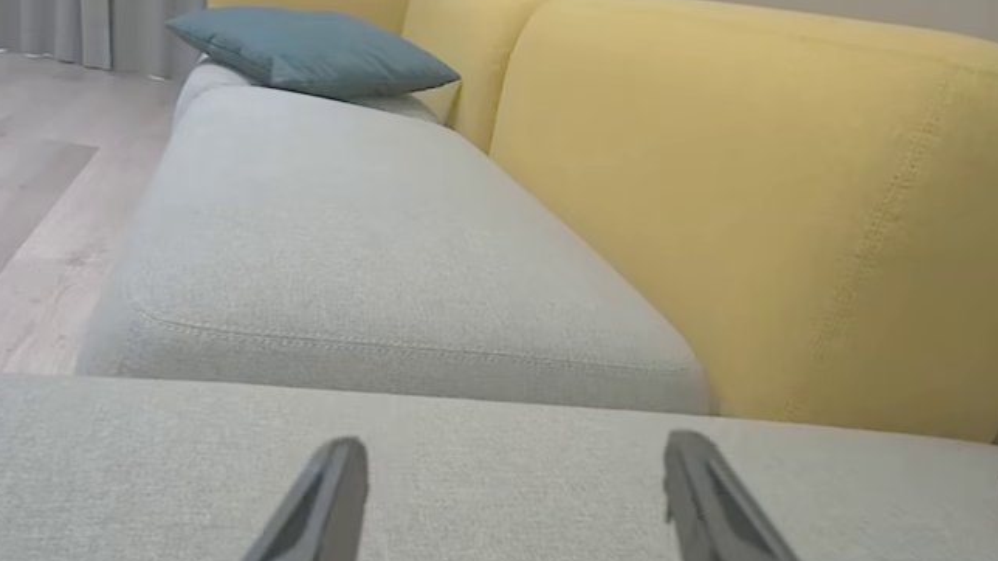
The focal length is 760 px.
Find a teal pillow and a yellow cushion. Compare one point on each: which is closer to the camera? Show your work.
Teal pillow: at (307, 51), depth ≈ 155.1 cm
Yellow cushion: at (839, 178), depth ≈ 67.8 cm
Compare the depths: 67.8 < 155.1
Answer: yellow cushion
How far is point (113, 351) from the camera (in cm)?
58.0
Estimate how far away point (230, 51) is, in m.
1.581
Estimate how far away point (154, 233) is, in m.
0.698
